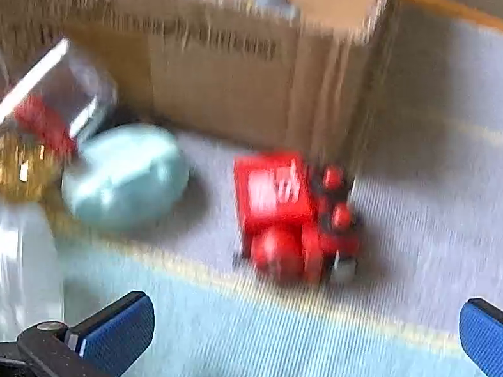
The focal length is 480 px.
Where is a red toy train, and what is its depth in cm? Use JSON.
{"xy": [298, 225], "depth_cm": 18.7}
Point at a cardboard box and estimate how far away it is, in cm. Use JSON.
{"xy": [227, 69], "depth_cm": 20.7}
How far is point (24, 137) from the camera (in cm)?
17.2
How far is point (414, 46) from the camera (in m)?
0.35
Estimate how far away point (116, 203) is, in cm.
18.7
